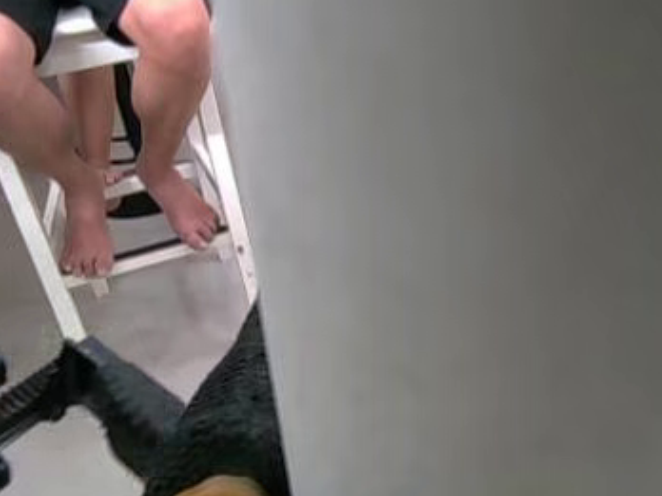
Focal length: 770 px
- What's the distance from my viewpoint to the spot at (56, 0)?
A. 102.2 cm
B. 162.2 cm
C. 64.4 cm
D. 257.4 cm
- A.
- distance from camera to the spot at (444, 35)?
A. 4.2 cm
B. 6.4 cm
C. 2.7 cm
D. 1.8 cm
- A.
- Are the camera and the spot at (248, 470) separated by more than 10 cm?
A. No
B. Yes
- A.
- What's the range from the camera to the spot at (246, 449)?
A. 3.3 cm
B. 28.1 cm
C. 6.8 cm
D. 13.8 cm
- C.
